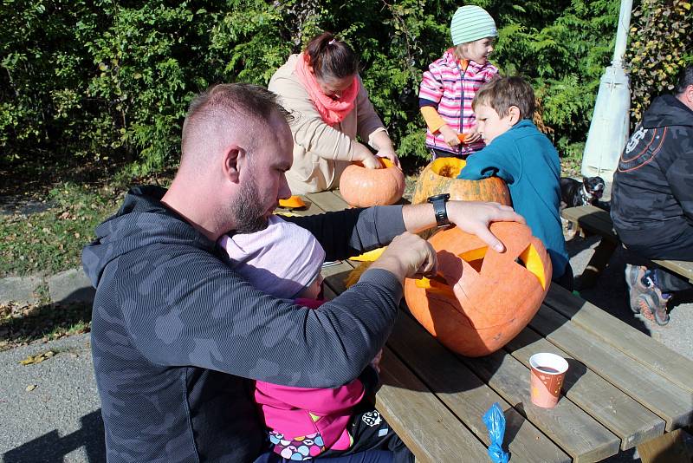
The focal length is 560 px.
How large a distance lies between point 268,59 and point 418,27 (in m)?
1.82

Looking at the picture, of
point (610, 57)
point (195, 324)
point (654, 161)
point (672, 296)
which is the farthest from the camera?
point (610, 57)

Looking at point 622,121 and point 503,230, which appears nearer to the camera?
point 503,230

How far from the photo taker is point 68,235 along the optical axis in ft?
16.4

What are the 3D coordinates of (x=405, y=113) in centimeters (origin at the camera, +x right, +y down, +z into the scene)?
(72, -143, 674)

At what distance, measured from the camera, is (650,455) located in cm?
205

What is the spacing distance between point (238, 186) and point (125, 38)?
5010 mm

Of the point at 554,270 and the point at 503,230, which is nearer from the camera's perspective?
the point at 503,230

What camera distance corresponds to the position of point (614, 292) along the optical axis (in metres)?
4.29

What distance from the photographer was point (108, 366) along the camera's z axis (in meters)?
1.35

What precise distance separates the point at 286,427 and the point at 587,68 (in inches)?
294

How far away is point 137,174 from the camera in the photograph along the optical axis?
6312 millimetres

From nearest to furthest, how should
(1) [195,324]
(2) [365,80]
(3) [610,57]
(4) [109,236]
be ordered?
(1) [195,324] < (4) [109,236] < (2) [365,80] < (3) [610,57]

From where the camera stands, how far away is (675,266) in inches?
137

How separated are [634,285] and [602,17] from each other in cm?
517

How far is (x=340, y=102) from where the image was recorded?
3.52 metres

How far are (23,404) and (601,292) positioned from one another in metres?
3.98

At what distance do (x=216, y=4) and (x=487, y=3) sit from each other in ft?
10.6

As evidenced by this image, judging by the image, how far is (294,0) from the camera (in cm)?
573

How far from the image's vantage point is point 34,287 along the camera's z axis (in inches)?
167

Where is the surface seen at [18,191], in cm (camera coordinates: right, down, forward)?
(-356, -44, 603)

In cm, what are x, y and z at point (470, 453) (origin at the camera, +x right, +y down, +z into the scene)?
(32, 58, 145)

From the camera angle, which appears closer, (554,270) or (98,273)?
(98,273)
